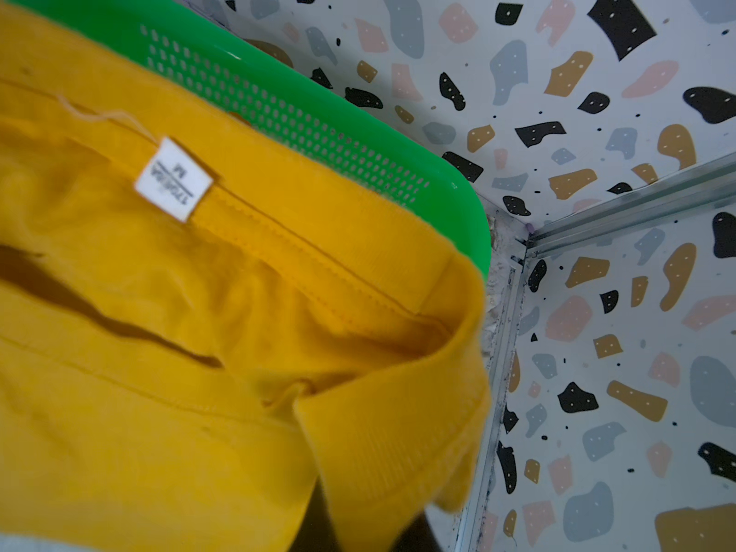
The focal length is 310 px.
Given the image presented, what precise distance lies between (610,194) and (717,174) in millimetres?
88

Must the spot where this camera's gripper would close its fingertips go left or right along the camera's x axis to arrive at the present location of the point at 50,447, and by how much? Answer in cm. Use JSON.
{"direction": "left", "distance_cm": 12.8}

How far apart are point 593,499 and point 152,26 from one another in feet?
1.72

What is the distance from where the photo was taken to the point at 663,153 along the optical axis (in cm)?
30.3

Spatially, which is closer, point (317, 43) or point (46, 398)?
point (46, 398)

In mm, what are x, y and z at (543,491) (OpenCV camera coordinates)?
(193, 222, 344)

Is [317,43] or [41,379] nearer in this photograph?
[41,379]

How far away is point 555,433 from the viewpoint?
1.165 feet

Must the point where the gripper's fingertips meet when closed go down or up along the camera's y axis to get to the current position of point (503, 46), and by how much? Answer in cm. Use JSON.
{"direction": "up", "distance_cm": 23.6}

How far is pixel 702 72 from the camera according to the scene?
0.24m

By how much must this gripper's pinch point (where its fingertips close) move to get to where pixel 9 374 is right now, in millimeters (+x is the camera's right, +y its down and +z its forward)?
(-135, -16, 20)

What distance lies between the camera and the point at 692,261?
30.2 cm

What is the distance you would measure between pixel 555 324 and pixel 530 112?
248 mm

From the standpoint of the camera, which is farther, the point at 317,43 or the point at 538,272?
the point at 538,272

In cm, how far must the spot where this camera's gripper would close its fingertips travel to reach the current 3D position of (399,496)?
2.5

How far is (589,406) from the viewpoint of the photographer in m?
0.34

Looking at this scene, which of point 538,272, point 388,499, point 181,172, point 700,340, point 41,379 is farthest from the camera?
point 538,272

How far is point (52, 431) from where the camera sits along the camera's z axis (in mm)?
123

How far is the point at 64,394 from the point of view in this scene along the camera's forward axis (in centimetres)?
11.9

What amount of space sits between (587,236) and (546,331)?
12.5cm

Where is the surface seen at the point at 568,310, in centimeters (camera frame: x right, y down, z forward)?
(25.7, 4.1, 39.9)

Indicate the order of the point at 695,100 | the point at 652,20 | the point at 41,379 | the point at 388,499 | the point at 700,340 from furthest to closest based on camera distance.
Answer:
the point at 700,340 > the point at 695,100 > the point at 652,20 > the point at 41,379 > the point at 388,499

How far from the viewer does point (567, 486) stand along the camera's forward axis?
0.32 metres

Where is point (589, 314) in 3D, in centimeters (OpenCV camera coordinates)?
(26.6, 4.3, 37.3)

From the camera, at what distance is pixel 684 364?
28.0 centimetres

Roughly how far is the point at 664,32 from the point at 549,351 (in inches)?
12.25

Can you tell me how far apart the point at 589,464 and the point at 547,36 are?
37.2 centimetres
